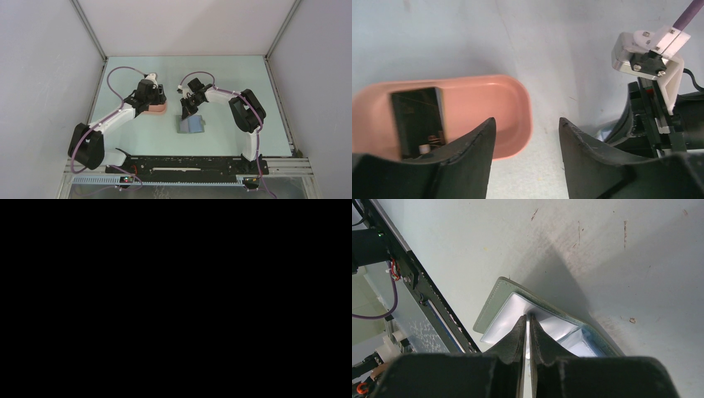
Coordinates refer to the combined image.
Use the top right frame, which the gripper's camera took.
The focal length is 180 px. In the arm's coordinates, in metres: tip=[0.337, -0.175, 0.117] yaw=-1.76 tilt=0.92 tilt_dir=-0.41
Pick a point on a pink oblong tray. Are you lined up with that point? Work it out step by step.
Pink oblong tray: at (518, 108)
Going straight down, the gripper lands at: (507, 113)
Error right in the image: about 0.016 m
Error up in the image: about 0.007 m
Image right, in the arm's axes = (cos(yaw), sin(yaw)) = (cos(-1.76), sin(-1.76)) = (-0.188, -0.982)
Image up, in the arm's axes = (-sin(yaw), cos(yaw)) = (0.982, -0.188)
Move = error right * image right + error up * image up = 0.016 * (-0.188, -0.982) + 0.007 * (0.982, -0.188) = (0.004, -0.017) m
Target = tip + move = (0.337, -0.175) + (0.004, -0.017) = (0.341, -0.192) m
Distance to move = sqrt(0.004^2 + (-0.017)^2) = 0.017 m
Lined up (within 0.02 m)? 0.017 < 0.02, so yes
